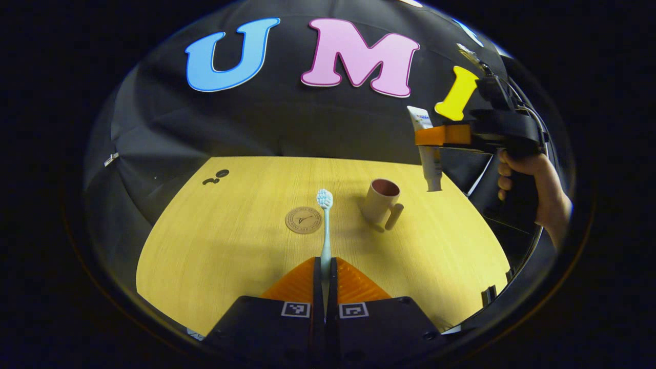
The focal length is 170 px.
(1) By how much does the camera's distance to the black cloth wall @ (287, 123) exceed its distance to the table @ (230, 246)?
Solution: Along the optical axis, the black cloth wall @ (287, 123) is offset behind the table @ (230, 246) by 20.5 centimetres.
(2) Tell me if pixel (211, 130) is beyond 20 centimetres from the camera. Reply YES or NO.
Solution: YES
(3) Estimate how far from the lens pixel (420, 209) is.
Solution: Relative to the camera, pixel (420, 209) sits at a depth of 46.0 centimetres.
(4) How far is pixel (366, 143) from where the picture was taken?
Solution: The scene depth at pixel (366, 143) is 58.8 centimetres.
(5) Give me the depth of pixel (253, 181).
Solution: Pixel (253, 181) sits 49.5 centimetres from the camera.
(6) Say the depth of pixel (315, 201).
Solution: The camera is separated from pixel (315, 201) by 45.1 centimetres.
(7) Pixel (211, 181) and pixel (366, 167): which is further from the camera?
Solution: Between pixel (366, 167) and pixel (211, 181), the one that lies farther from the camera is pixel (366, 167).
